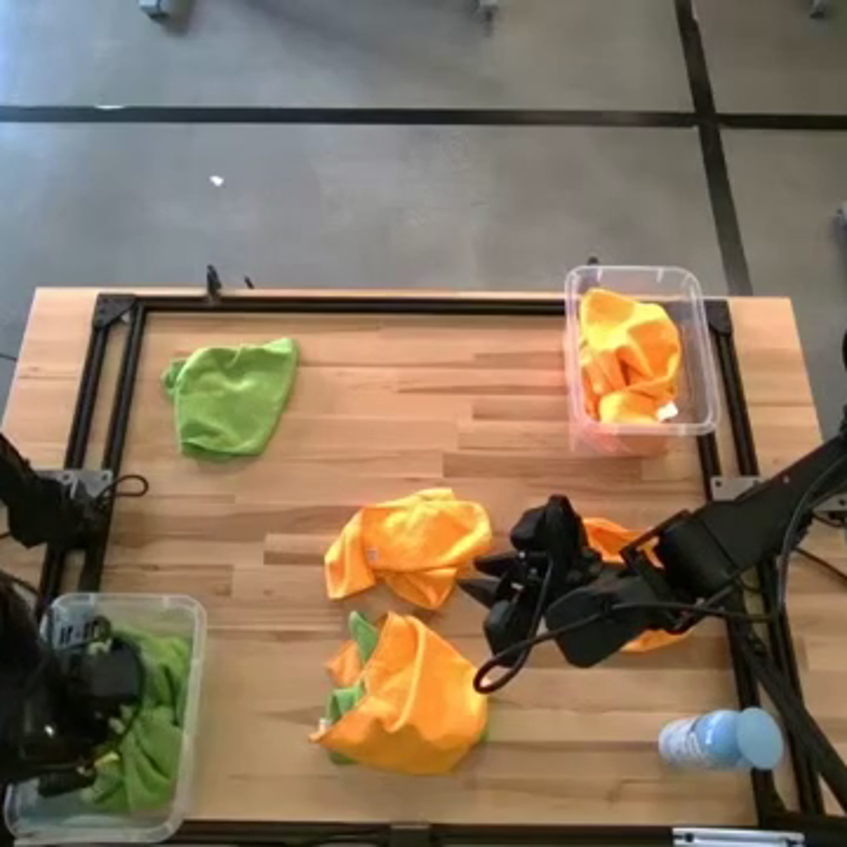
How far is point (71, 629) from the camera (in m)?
0.815
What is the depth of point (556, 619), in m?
0.714
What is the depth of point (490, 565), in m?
0.781
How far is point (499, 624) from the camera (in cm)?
65.8
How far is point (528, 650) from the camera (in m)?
0.680
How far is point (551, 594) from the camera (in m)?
0.693
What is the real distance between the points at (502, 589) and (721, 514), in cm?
20.7
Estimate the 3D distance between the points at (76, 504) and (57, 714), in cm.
27.7
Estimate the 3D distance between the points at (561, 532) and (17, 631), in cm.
48.6
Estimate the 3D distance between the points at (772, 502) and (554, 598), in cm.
20.5
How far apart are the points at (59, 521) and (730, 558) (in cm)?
73.4
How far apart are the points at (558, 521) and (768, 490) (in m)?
0.178
